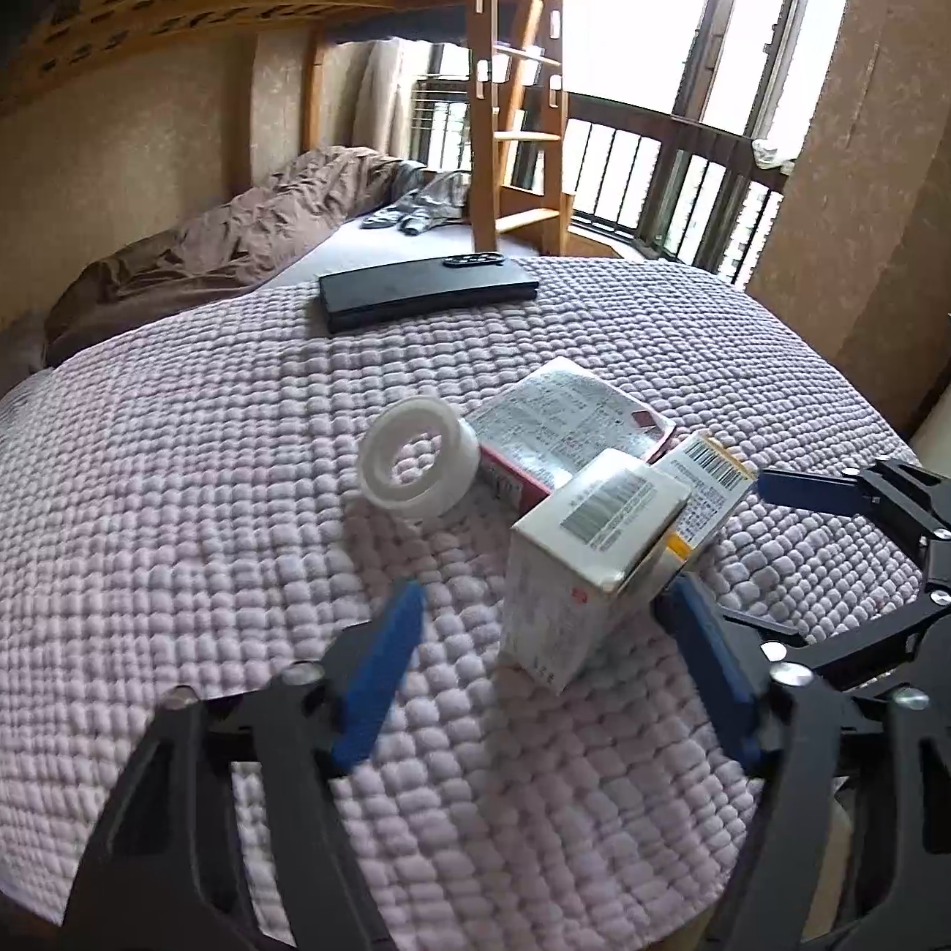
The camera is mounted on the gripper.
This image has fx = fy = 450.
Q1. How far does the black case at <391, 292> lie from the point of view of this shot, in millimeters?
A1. 270 millimeters.

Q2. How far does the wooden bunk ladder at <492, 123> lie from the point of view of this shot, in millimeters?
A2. 853 millimeters.

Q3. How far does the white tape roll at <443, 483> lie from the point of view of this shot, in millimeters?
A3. 164 millimeters.

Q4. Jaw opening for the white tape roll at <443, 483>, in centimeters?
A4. 4.7 centimeters.

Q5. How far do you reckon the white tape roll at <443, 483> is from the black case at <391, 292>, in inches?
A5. 7.0 inches.

